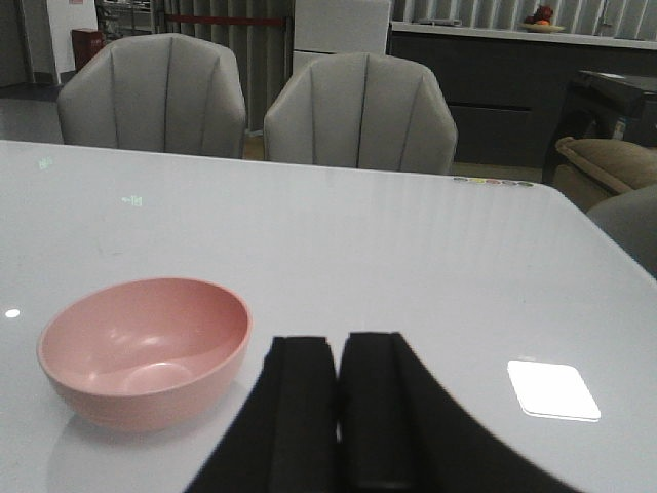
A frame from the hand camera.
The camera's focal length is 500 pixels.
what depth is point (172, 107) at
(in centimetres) Somewhere near 136.8 centimetres.
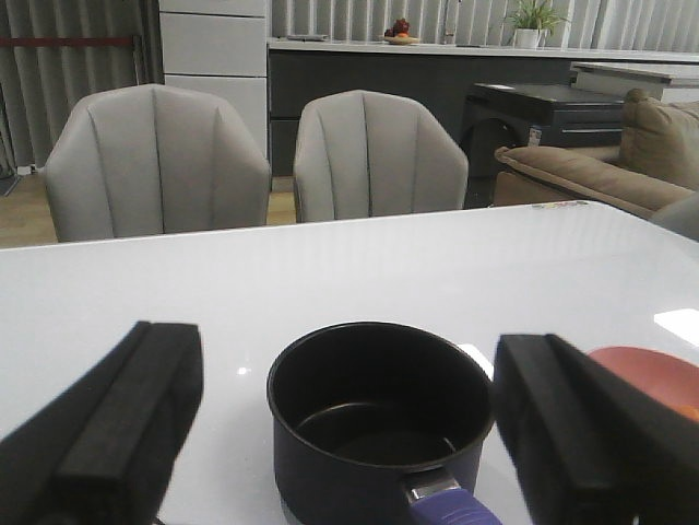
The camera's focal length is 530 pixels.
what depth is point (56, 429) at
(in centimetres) Somewhere near 7.3 centimetres.
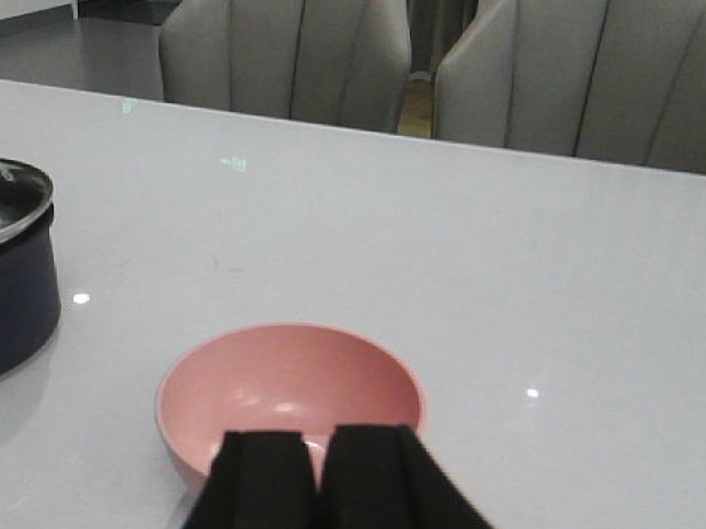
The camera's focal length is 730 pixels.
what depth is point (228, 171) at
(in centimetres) Somewhere near 78.2 centimetres.
